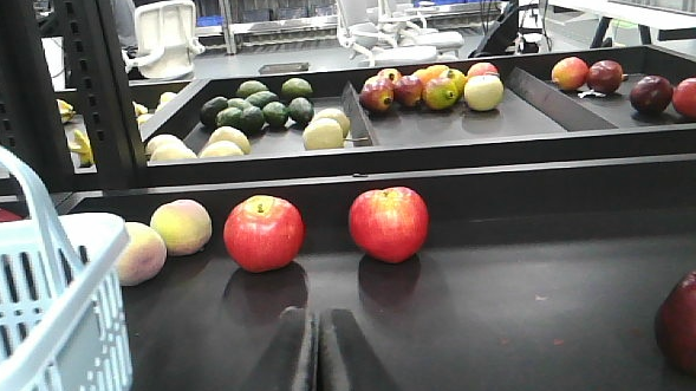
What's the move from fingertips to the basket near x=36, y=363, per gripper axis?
5.7 inches to the left, 4.6 inches down and 6.2 inches forward in the hand's frame.
